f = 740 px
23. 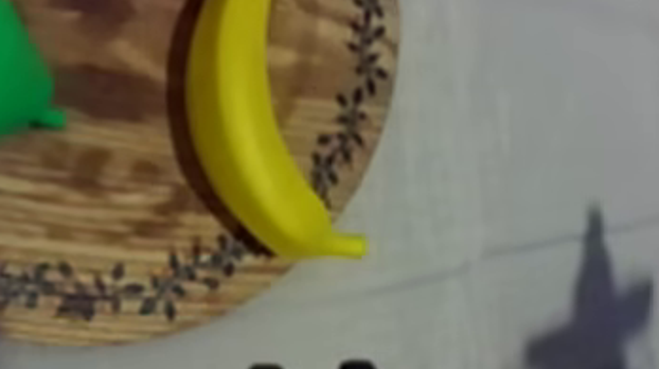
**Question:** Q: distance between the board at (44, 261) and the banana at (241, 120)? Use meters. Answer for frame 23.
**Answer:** 0.11 m

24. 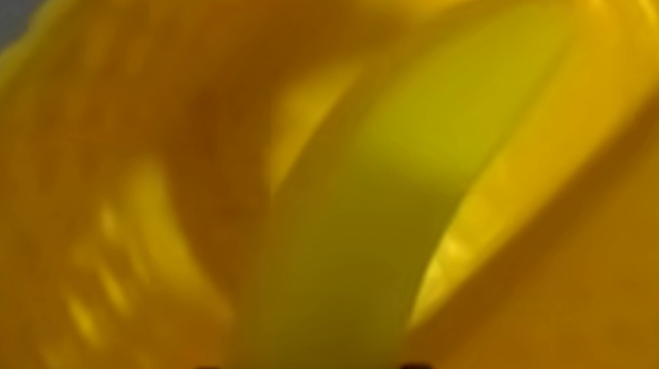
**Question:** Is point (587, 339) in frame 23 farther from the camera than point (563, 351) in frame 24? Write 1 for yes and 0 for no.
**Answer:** 1

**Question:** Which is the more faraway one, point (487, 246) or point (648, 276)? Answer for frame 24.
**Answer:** point (487, 246)

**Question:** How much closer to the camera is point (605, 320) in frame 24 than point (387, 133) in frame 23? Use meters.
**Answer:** 0.20 m

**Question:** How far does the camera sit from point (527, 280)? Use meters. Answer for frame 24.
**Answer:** 0.24 m

